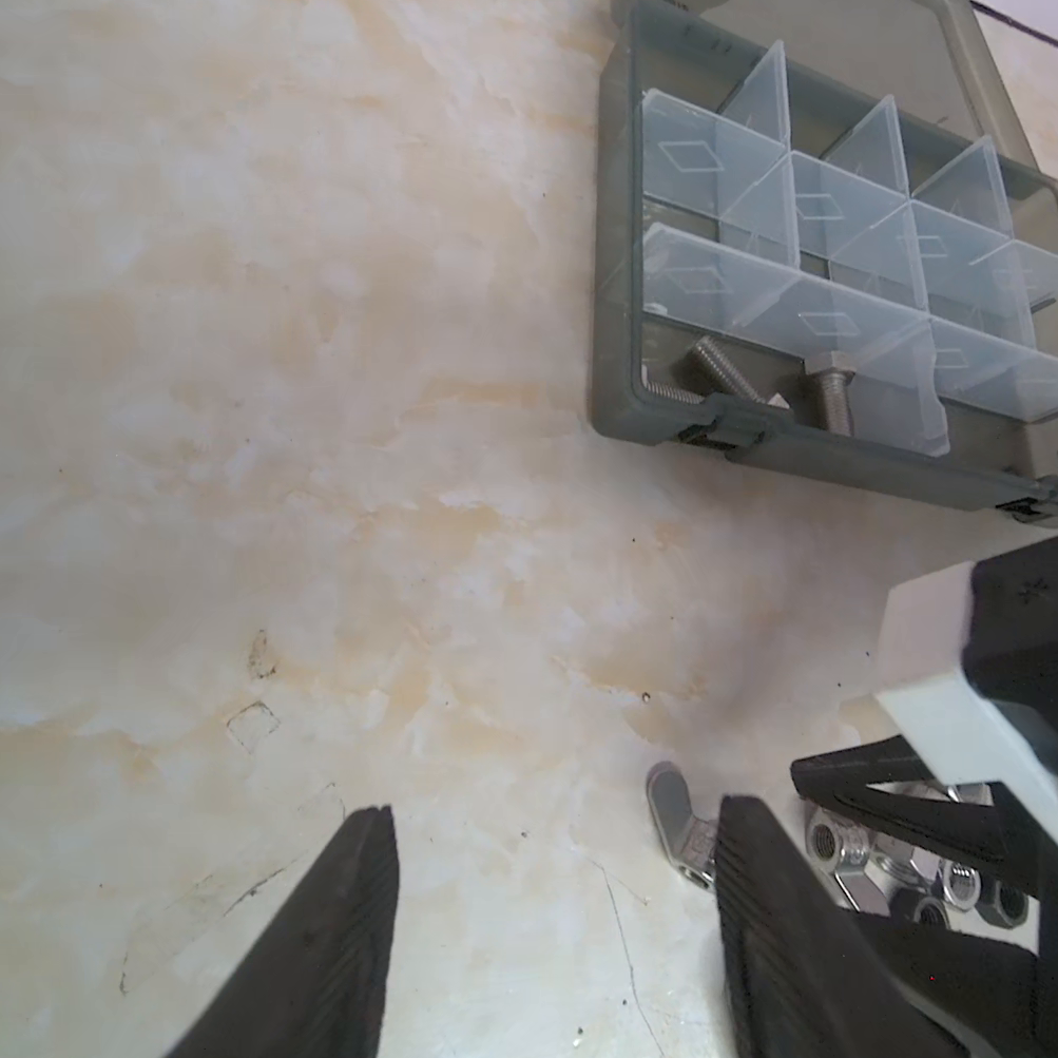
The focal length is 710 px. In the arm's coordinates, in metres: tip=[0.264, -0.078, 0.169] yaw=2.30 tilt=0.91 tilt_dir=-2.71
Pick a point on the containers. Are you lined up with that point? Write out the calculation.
Containers: at (842, 245)
Going straight down, the gripper lands at: (372, 795)
Error right in the picture ≈ 0.223 m
Error up in the picture ≈ 0.247 m
Picture right, in the arm's axes = (cos(yaw), sin(yaw)) = (cos(2.30), sin(2.30)) = (-0.666, 0.746)
Picture up, in the arm's axes = (-sin(yaw), cos(yaw)) = (-0.746, -0.666)
Move = error right × picture right + error up × picture up = 0.223 × (-0.666, 0.746) + 0.247 × (-0.746, -0.666) = (-0.333, 0.002) m
Goal = tip + move = (0.264, -0.078) + (-0.333, 0.002) = (-0.069, -0.076) m
Distance to move = √((-0.333)² + 0.002²) = 0.333 m
Lined up (within 0.02 m)? 0.333 ≥ 0.02, so no
